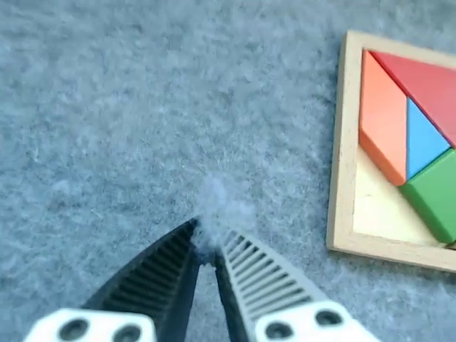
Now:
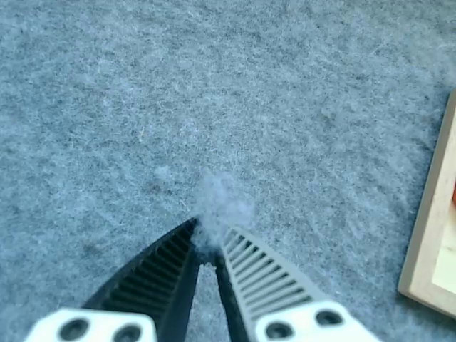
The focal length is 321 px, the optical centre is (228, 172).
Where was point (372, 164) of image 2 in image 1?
[278, 129]
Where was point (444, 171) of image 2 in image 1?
[346, 119]
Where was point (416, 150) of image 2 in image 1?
[318, 106]
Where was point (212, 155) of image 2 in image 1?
[114, 159]
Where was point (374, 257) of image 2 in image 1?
[298, 218]
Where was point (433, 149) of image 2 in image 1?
[335, 101]
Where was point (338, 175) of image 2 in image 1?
[248, 148]
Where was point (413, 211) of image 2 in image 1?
[327, 166]
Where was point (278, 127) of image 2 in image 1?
[178, 114]
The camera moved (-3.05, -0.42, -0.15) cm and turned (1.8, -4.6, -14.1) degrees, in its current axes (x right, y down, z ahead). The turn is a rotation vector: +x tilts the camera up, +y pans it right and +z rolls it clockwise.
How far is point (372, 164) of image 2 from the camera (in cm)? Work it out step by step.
Match in image 1: (278, 129)
Lens distortion: small
Corrected for the turn = (278, 129) rotated by (-1.8, 4.6, 14.1) degrees = (312, 155)
Shift in x = 312 - 372 = -60 px
Pixels from centre = 312 - 228 = 84 px
Depth = (focal length · move right - pixels from centre · move ahead) / shift = (321 · (-3.05) - 84 · (-0.15)) / (-60) = (-979.05 - (-12.6)) / (-60) = -966.45 / (-60) = 16.1 cm
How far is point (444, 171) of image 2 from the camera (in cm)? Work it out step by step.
Match in image 1: (346, 119)
Lens distortion: small
Corrected for the turn = (346, 119) rotated by (-1.8, 4.6, 14.1) degrees = (384, 162)
Shift in x = 384 - 444 = -60 px
Pixels from centre = 384 - 228 = 156 px
Depth = (focal length · move right - pixels from centre · move ahead) / shift = (321 · (-3.05) - 156 · (-0.15)) / (-60) = (-979.05 - (-23.4)) / (-60) = -955.65 / (-60) = 15.9 cm
